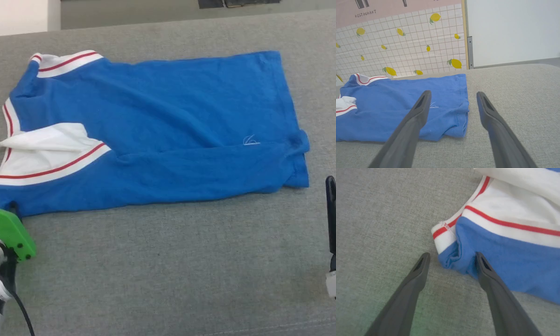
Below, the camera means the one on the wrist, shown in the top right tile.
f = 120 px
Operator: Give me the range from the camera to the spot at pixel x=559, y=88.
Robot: I'd say 28.3 cm.
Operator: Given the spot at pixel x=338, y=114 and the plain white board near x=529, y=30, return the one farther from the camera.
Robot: The plain white board near x=529, y=30 is further.
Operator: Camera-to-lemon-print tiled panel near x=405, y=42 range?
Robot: Around 89.4 cm.
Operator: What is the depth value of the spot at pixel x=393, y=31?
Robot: Estimated at 85.8 cm.
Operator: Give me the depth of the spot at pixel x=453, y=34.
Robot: It's about 83.8 cm away.
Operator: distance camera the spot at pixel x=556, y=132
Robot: It's 18.8 cm away.
